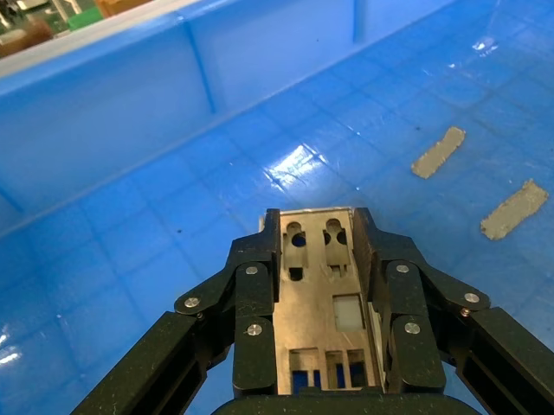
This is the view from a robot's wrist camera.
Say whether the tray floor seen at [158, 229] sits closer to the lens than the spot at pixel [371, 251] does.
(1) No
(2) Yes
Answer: 1
